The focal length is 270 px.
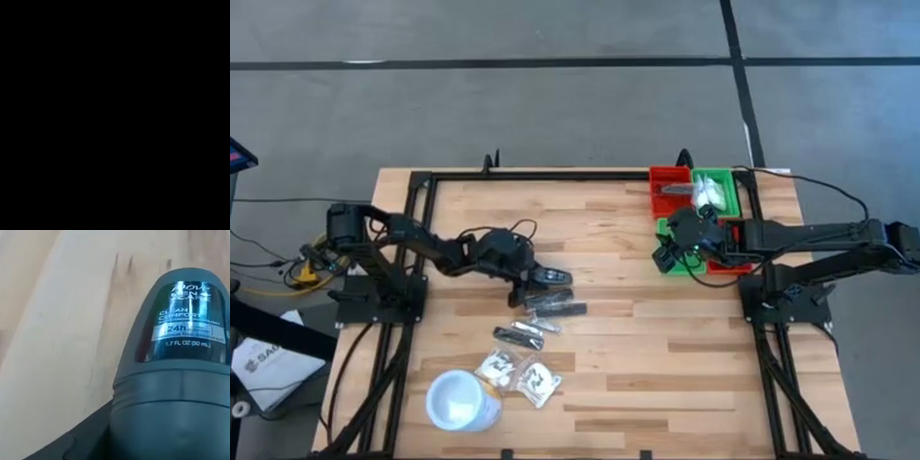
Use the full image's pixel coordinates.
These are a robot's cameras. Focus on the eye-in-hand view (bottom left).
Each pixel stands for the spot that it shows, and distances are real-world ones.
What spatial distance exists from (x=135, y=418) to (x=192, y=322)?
0.034 m

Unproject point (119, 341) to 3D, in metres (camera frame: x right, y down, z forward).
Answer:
(0.003, -0.002, 0.148)

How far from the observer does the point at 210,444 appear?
0.194ft

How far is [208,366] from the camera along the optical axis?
69 mm

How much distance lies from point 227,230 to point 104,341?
0.497 feet

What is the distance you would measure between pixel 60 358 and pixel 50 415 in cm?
3.0

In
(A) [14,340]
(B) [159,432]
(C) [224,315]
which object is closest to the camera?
(B) [159,432]

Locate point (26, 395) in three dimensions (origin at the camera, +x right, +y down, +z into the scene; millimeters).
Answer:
(-40, 24, 130)

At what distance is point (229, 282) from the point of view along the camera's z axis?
0.584ft

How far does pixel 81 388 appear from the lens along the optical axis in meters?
0.132

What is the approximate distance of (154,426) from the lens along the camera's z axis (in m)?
0.062

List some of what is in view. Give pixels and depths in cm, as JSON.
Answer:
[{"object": "grey deodorant", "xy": [186, 366], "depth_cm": 6.9}]

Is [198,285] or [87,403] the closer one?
[198,285]

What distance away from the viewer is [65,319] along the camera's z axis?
15.7 centimetres

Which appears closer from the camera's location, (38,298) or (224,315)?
(224,315)

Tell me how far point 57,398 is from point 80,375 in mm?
15

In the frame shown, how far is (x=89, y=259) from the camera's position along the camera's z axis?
0.617ft

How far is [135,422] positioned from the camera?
6.5 centimetres
